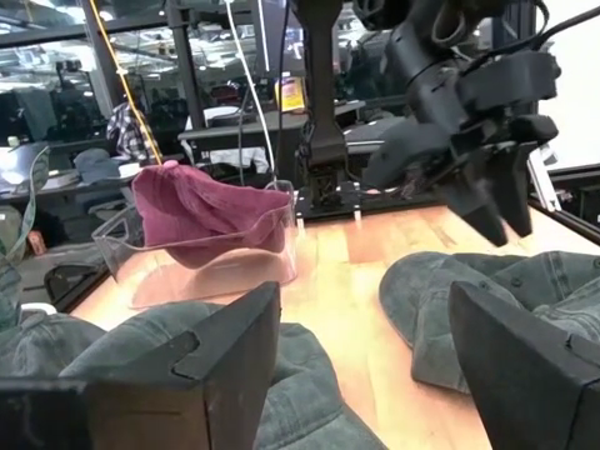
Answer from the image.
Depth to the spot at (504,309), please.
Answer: 82 mm
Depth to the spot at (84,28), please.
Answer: 3573 mm
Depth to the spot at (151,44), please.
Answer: 3505 mm
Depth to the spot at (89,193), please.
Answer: 2288 mm
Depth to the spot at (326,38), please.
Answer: 621 mm
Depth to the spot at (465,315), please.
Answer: 92 mm
